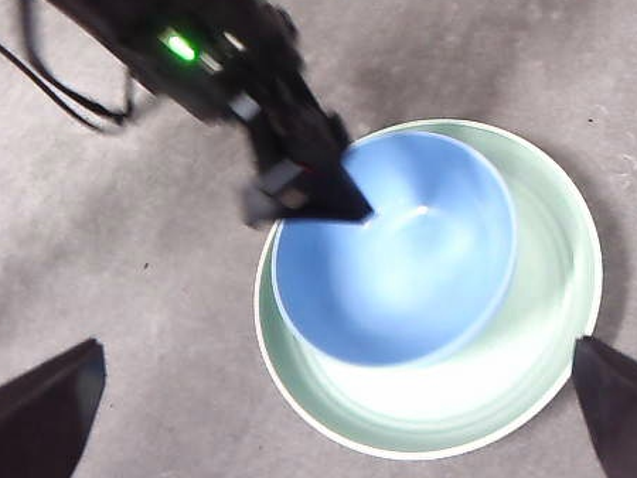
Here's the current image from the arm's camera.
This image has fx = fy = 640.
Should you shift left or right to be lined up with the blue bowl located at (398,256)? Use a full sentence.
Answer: From the hand's current position, the blue bowl is to the right.
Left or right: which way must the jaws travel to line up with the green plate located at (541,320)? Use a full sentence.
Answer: In this image, the green plate sits on the gripper's right.
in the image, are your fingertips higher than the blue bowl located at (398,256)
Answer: Nope.
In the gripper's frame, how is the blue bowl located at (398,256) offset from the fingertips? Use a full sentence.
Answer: In the end effector's own frame, reaching the blue bowl located at (398,256) takes a move of 1.4 in to the right, 3.9 in down and 9.7 in forward.
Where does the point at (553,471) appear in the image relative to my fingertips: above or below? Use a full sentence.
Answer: The point at (553,471) appears below the fingertips in the image.
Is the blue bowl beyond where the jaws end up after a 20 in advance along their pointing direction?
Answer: nope
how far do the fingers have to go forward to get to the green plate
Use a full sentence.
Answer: The axial distance from the jaws to the green plate is 7.5 in.
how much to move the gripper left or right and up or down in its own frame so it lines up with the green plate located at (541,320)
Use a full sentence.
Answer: To line the gripper up with the green plate located at (541,320) in its own frame, it should move 4.2 in to the right and 4.3 in down.
